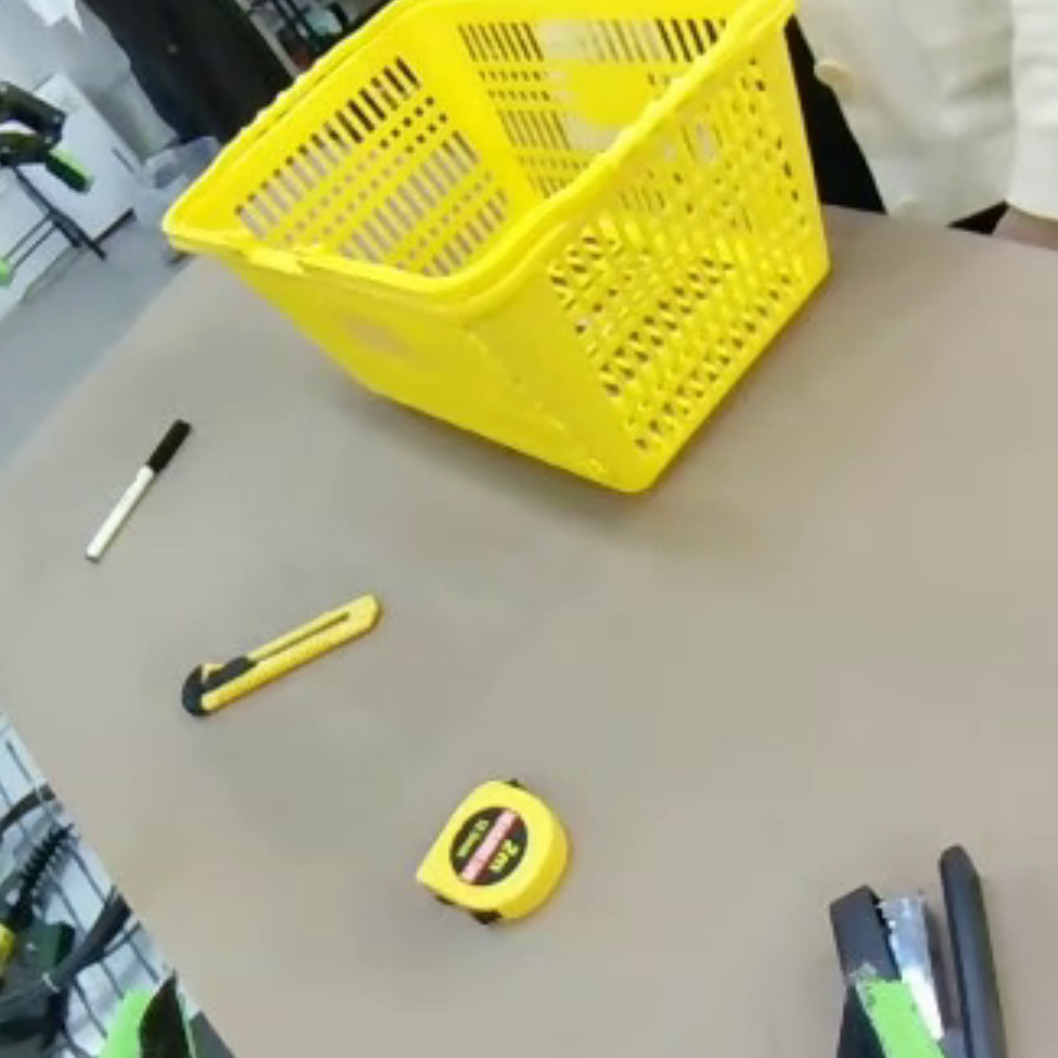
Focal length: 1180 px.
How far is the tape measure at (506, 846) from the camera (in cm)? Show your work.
True size ≈ 5.7 cm
Edges: (466, 908), (538, 799)
Size in the image = √((538 − 466)² + (908 − 799)²) = 131 px
Depth = focal length × true size / size in the image = 1180 × 5.7 / 131 = 51.3 cm
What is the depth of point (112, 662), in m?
0.80
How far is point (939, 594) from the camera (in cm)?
50.0
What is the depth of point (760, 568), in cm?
55.9
